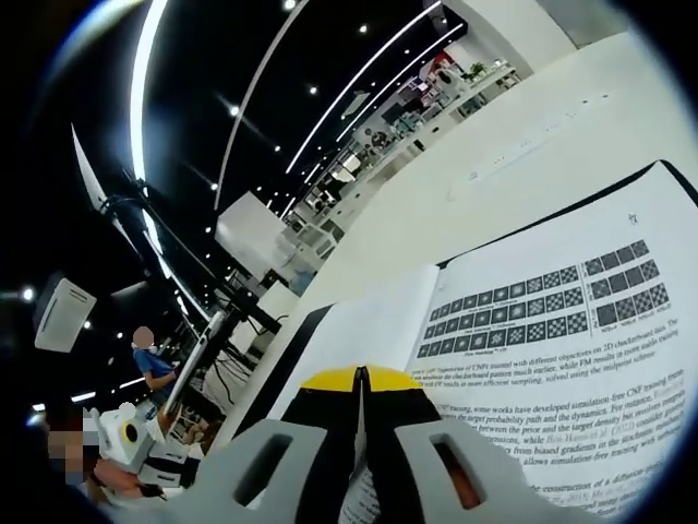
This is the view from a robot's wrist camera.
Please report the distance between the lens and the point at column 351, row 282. 34.6cm
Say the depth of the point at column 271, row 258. 416.3cm
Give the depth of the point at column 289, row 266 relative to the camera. 425.0cm
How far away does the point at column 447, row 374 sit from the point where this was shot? 9.6cm
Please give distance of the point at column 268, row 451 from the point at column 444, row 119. 222.9cm
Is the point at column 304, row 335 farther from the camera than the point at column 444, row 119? No
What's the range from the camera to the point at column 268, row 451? 4.5cm
